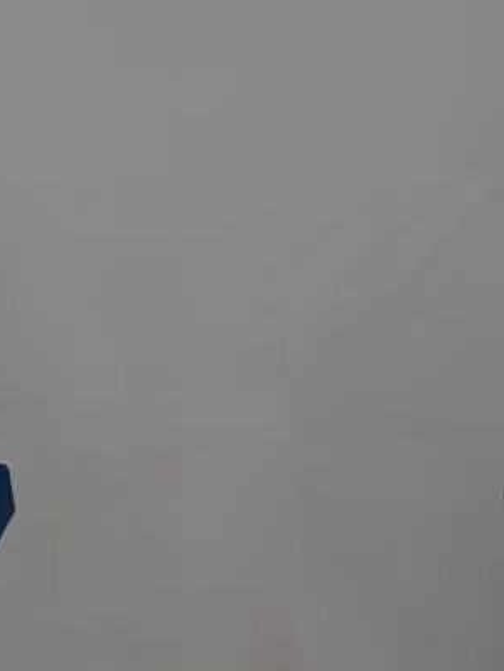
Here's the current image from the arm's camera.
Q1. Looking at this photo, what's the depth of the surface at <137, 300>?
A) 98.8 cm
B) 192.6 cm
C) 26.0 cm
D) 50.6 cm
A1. C

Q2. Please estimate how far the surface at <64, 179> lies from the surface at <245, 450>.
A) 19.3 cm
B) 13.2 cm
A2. B

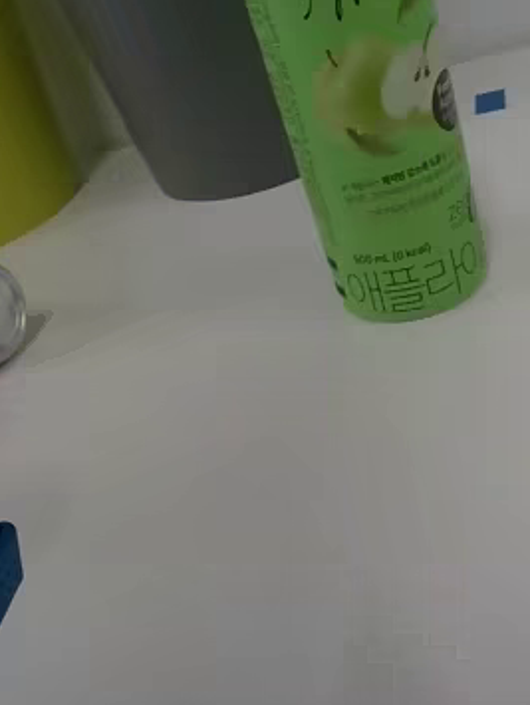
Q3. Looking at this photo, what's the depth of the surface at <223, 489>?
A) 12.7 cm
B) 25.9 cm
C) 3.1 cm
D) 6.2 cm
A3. B

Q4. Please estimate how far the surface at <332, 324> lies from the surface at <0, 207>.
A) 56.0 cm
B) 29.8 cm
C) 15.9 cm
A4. B

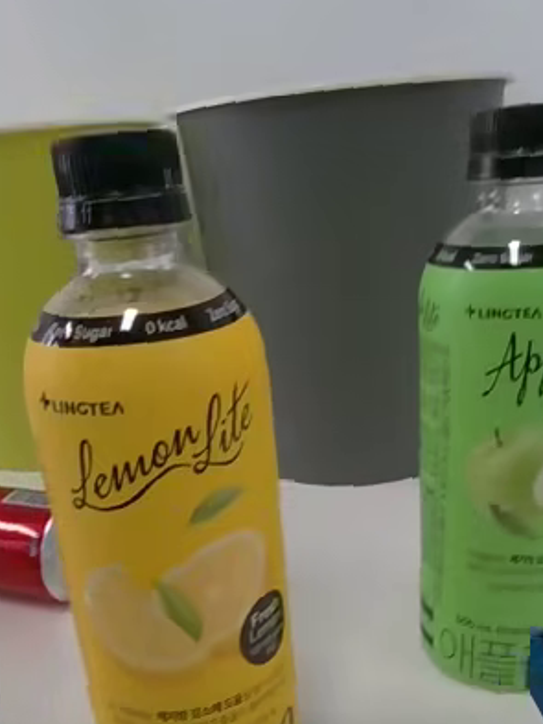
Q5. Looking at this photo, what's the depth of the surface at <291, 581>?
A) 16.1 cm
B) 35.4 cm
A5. B

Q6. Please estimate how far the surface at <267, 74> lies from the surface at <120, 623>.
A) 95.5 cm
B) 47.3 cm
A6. B

